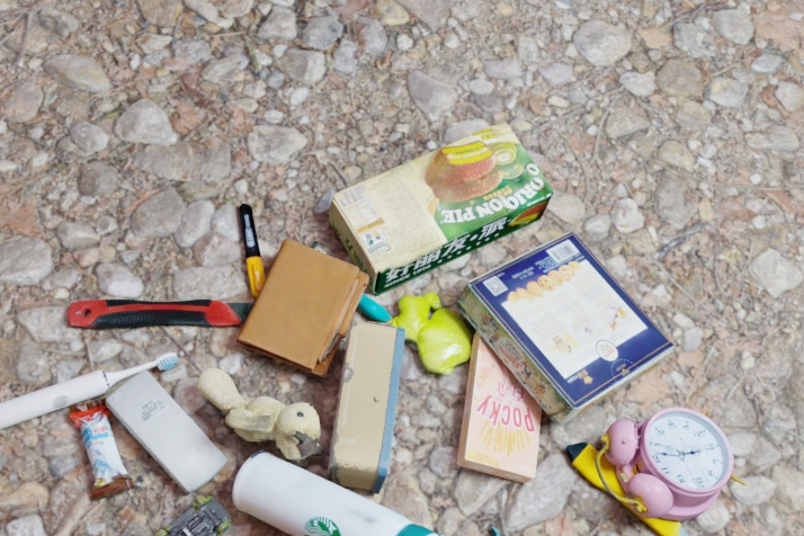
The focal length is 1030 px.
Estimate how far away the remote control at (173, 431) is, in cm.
108.1
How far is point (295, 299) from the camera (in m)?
1.115
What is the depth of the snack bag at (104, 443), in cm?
107.5
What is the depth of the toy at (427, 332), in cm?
115.6
